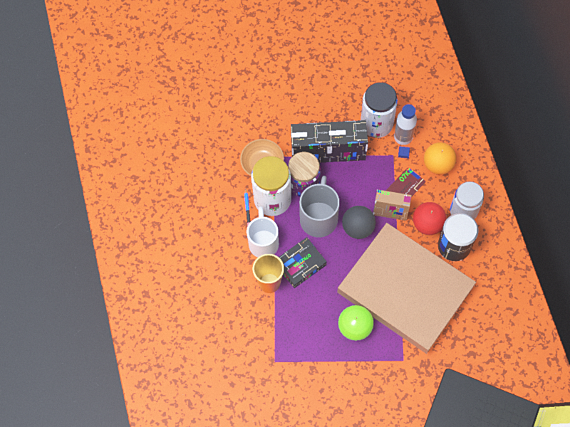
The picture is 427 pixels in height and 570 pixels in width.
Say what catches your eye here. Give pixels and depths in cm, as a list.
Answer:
- mug (262, 235): 229.3 cm

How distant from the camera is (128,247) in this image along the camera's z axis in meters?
2.29

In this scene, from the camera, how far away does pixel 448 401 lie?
214.4cm

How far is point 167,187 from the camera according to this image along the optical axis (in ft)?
7.70

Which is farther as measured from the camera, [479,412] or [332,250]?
[332,250]

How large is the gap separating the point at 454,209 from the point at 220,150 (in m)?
0.55

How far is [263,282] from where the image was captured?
2.15m

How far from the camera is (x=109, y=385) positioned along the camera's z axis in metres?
2.85

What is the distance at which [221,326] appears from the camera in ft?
7.30

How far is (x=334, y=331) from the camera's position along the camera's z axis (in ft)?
7.26

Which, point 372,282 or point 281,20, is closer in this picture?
point 372,282

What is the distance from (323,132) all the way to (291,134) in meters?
0.08

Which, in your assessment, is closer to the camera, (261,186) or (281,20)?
(261,186)

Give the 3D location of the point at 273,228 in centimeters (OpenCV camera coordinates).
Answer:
(-2.6, 3.4, 225.9)

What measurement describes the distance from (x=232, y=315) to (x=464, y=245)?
0.52m

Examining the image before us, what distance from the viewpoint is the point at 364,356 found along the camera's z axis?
2.19 metres

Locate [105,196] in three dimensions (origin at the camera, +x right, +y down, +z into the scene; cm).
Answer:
(-40.9, -3.8, 234.2)

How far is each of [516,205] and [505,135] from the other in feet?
0.65
